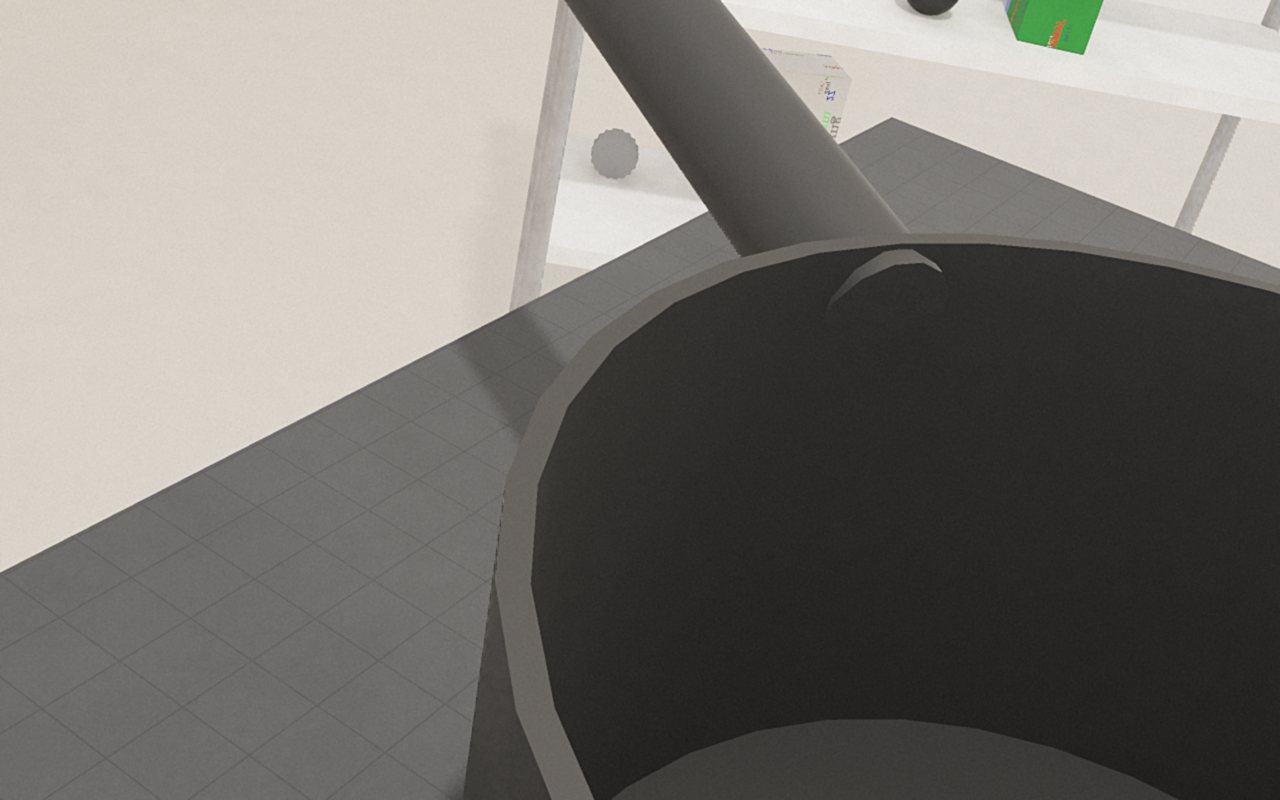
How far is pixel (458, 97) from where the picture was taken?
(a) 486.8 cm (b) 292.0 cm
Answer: (b)
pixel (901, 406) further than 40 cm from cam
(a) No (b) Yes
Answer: (a)
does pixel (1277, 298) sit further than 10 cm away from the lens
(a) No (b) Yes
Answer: (b)
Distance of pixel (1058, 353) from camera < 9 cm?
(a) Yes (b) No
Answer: (b)
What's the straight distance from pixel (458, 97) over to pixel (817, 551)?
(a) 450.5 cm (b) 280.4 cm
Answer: (b)
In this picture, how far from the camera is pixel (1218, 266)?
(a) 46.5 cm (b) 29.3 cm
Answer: (a)
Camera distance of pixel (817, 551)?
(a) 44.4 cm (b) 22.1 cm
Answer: (b)
